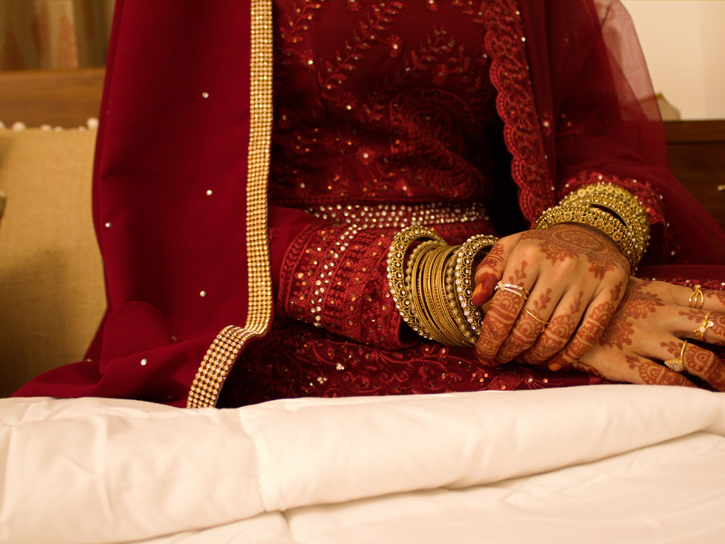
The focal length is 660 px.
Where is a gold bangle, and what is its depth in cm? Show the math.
Location: (400, 270)
Endpoints: (402, 318), (409, 226)
Apparent size = sqrt((409 - 402)^2 + (318 - 226)^2) = 92 px
True size: about 5.8 cm
Depth = focal length * true size / apparent size = 660 * 5.8 / 92 = 41.6 cm
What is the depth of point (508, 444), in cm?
28.3
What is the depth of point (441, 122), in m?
0.513
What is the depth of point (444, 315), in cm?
39.9
